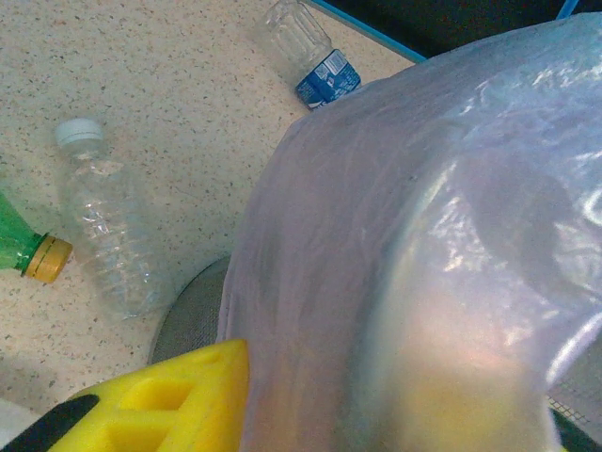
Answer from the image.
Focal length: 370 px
Input: does the camera sit more than 80 cm from the blue-labelled bottle at 309,56
Output: No.
Input: how far past point 46,133 is point 168,74, depth-wise
Tell me briefly.
Output: Roughly 6.5 cm farther from the camera.
Input: Ranking point 72,184 and point 7,330 by distance from the camera, which comes out farther? Answer in a sentence.
Output: Point 72,184 is further away.
Input: Let me check the distance from point 7,330 to the blue-labelled bottle at 309,56. Tell me briefly.
Output: Looks like 35.3 cm.
Input: From where the camera is, is point 392,34 the more distant one compared to point 93,362?
Output: Yes.
Input: depth from camera for point 109,186
Answer in a sentence.
Output: The camera is 30.3 cm from point 109,186.
